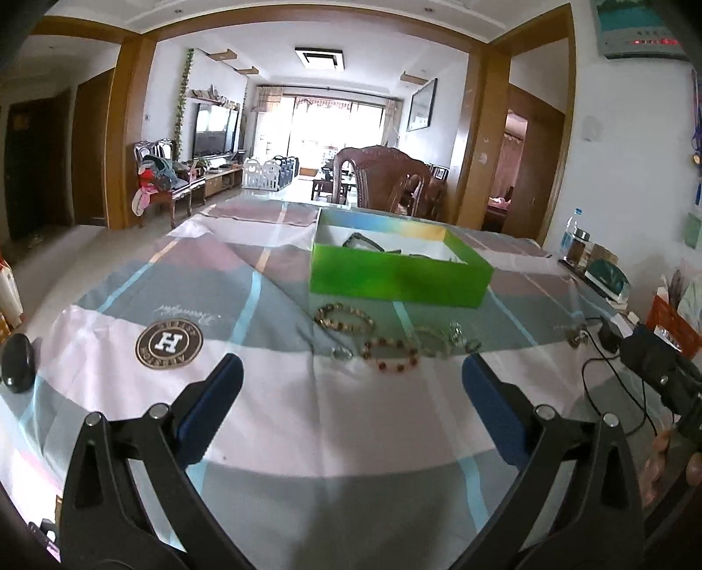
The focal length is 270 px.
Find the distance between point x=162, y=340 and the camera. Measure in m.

0.23

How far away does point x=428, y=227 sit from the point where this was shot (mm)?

553

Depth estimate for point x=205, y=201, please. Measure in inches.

134

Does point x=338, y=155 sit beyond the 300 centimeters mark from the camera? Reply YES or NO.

NO

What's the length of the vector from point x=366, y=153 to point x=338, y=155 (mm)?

125

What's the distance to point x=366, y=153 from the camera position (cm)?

112

